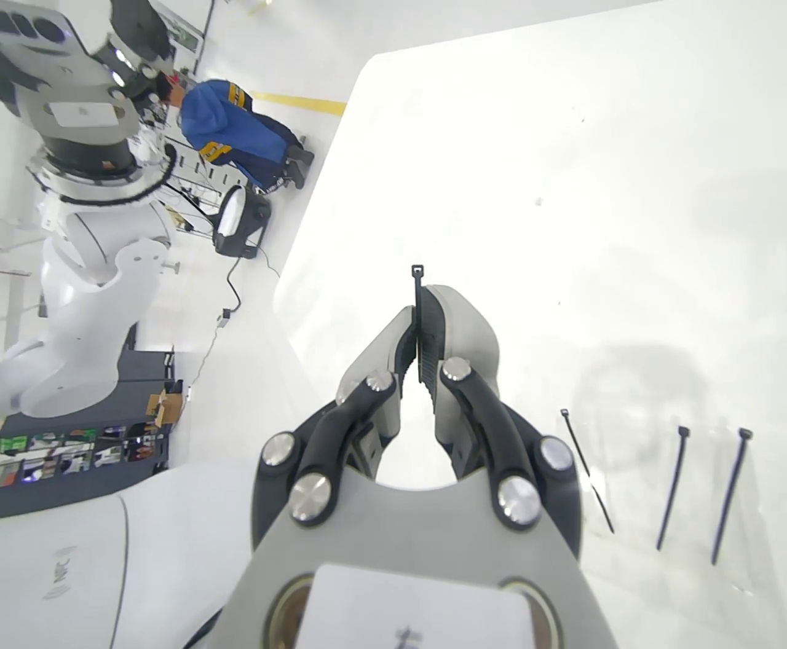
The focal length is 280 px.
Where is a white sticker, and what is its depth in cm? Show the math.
Location: (424, 598)
Edges: (306, 606), (530, 606)
Size in pixels = 530 − 306 = 224 px
Actual size ≈ 3.6 cm
Distance = focal length × actual size / size in pixels = 280 × 3.6 / 224 = 4.5 cm
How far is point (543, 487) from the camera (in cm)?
6.2
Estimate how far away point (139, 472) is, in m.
3.37
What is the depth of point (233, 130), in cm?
174.7
